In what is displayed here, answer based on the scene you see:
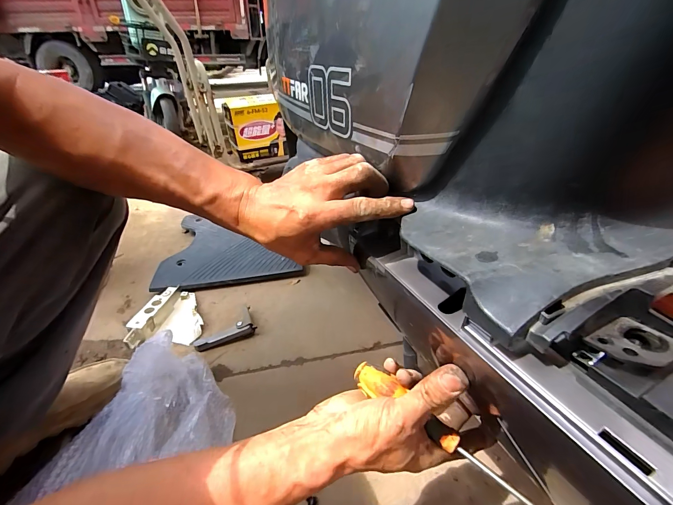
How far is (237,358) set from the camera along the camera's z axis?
0.66m

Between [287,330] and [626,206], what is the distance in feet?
2.01

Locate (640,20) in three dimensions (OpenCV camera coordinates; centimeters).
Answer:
(17.7, -13.5, 19.1)

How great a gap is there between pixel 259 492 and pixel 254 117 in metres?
1.38

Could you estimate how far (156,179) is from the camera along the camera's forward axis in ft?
1.06

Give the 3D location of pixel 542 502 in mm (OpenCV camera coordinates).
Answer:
(267, 325, 426)

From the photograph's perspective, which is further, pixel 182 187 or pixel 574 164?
pixel 182 187

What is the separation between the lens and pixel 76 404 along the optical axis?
1.772 feet

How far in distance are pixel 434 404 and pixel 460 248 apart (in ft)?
0.40

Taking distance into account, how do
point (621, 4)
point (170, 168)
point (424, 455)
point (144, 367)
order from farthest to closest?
point (144, 367)
point (170, 168)
point (424, 455)
point (621, 4)

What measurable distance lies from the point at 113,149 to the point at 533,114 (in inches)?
14.13

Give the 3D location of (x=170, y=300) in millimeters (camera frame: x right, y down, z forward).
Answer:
(-395, 115, 781)

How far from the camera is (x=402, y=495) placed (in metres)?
0.44

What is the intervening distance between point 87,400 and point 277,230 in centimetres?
51.3

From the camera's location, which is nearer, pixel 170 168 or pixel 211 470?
pixel 211 470

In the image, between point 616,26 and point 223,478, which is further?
point 223,478

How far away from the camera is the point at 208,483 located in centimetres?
23.4

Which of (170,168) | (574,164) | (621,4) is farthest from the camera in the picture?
(170,168)

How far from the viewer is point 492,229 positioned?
0.26 meters

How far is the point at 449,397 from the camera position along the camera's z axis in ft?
0.81

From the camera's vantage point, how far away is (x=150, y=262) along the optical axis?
996mm

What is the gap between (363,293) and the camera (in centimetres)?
80.0

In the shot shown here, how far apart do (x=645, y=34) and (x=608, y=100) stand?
0.04m
